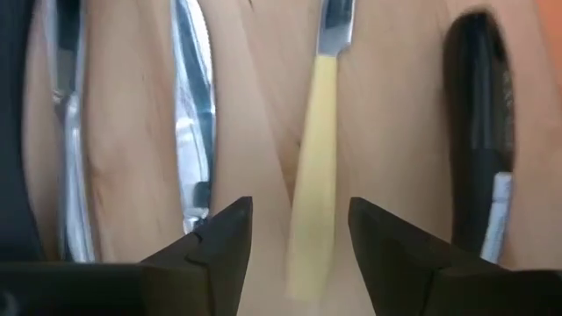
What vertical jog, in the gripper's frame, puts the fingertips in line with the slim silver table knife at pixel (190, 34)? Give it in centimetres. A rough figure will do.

Shift 6 centimetres up.

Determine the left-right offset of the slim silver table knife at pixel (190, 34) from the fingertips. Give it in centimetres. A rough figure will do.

Roughly 5 centimetres left.

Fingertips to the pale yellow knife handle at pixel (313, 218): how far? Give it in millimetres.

About 24 millimetres straight-line.

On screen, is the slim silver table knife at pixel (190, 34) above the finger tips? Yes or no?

Yes.

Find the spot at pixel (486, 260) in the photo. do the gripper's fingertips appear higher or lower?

The gripper's fingertips are higher in the photo.

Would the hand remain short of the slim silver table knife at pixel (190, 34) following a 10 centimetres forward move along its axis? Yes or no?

no

